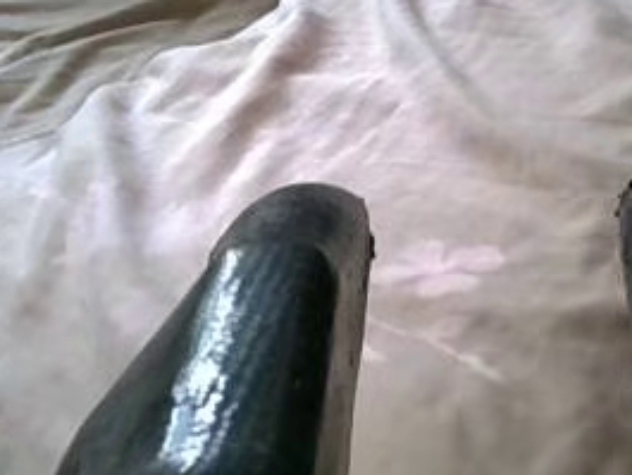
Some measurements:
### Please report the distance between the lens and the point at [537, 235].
Approx. 0.316 m

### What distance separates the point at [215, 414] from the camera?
Approx. 0.062 m

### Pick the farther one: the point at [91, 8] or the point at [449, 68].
The point at [91, 8]

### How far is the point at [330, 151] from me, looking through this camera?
Approx. 0.407 m

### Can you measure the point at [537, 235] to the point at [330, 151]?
Approx. 0.119 m

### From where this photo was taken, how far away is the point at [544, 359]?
Approx. 0.268 m

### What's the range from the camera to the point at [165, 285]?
Approx. 0.344 m

